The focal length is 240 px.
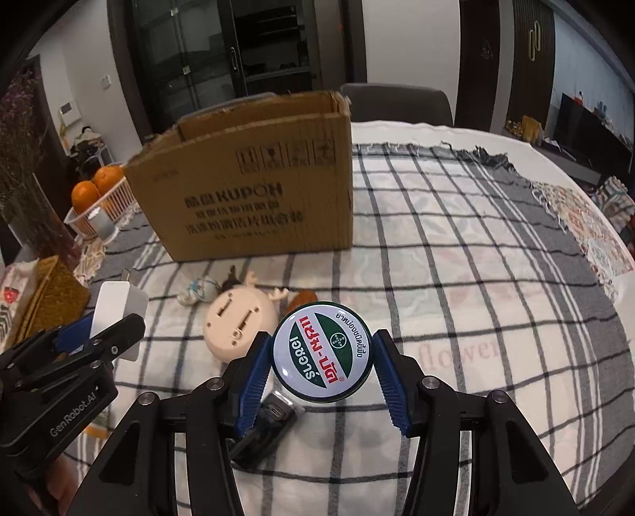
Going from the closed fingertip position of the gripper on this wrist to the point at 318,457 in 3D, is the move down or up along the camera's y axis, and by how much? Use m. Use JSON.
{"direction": "down", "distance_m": 0.100}

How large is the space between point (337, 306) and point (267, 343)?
0.123ft

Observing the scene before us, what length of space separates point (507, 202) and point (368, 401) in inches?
15.03

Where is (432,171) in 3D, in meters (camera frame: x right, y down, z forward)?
(0.197, -0.181, 0.376)

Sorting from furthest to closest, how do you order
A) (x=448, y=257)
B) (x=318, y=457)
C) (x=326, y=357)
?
1. (x=448, y=257)
2. (x=318, y=457)
3. (x=326, y=357)

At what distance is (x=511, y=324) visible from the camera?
0.19 meters

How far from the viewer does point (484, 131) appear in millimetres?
2095

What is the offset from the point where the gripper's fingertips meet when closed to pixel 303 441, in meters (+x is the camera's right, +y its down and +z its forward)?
(-0.014, 0.091, 0.025)

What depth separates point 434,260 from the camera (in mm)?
251

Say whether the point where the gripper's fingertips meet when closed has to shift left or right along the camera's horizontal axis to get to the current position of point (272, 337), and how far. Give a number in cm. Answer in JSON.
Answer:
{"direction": "left", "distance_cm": 2.5}

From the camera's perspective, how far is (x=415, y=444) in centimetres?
14.3

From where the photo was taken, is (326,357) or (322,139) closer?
(326,357)

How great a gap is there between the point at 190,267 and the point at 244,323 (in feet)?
0.49

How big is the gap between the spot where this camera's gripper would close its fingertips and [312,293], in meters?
0.10

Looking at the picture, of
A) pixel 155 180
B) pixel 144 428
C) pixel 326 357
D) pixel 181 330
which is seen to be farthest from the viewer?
pixel 181 330

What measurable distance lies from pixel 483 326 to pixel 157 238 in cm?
45.6

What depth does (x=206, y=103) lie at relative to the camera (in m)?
1.23

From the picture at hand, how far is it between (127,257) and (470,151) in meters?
0.73

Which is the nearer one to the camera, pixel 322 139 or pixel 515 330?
pixel 322 139

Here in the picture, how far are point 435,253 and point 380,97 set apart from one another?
0.59 m

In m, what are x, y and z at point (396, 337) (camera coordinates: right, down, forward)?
(0.066, 0.056, 0.202)

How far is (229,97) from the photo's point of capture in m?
1.23

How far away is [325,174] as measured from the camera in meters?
0.19

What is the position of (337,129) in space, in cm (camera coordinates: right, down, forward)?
(1.2, -10.6, 15.9)

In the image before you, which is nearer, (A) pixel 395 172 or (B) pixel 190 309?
(B) pixel 190 309

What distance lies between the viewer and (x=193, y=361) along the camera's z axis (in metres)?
0.20

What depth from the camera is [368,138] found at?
488 mm
